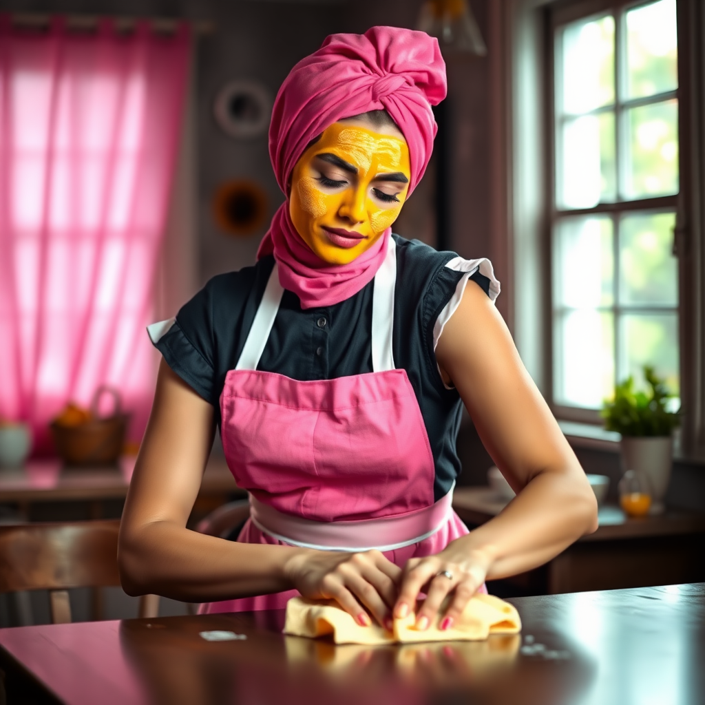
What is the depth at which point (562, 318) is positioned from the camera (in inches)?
147

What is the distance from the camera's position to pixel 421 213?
4320mm

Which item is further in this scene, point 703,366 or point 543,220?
point 543,220

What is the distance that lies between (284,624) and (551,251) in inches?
109

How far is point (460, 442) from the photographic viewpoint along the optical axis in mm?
4211

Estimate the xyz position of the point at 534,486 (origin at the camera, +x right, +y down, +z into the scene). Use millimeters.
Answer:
(229, 168, 1358)

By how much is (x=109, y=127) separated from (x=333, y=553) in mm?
3897

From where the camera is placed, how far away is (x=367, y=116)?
145cm

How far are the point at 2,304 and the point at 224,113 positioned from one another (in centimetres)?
134

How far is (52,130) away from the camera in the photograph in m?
4.70

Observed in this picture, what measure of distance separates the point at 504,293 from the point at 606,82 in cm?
79

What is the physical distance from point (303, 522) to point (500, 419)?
0.32 meters

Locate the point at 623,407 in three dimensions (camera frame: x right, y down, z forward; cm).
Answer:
(73, 15, 290)

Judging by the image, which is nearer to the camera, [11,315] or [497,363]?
[497,363]

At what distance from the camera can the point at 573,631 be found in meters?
1.12

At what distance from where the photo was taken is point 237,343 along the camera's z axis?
1543 millimetres

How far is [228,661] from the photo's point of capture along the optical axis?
3.35 ft

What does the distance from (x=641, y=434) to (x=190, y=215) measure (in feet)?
8.99

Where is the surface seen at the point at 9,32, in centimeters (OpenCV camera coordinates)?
(-149, -139, 469)

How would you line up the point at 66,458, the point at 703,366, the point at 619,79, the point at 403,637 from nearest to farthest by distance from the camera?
the point at 403,637
the point at 703,366
the point at 619,79
the point at 66,458

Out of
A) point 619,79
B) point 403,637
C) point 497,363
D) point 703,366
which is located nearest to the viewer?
point 403,637

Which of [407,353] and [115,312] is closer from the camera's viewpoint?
[407,353]

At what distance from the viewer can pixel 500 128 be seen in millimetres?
3803
